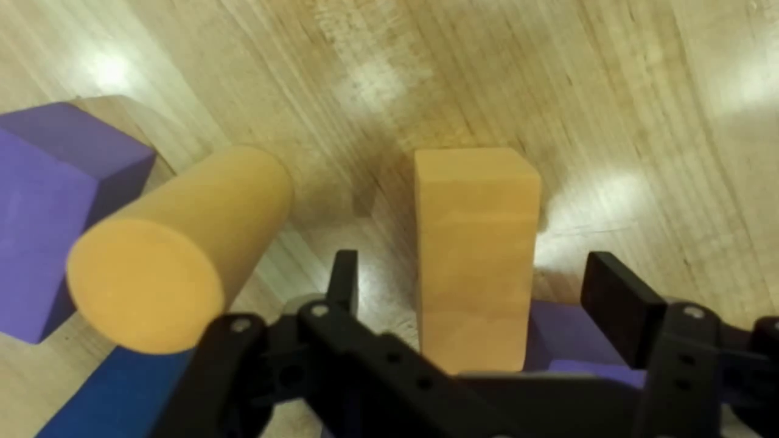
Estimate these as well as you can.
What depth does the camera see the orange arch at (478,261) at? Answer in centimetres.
14.6 centimetres.
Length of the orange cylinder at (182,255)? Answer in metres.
0.081 metres.
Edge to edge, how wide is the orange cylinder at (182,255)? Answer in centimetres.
3.4 centimetres.
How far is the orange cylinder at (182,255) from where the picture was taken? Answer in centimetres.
10.5 centimetres.
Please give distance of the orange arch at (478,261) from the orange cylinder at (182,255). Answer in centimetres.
8.8 centimetres.
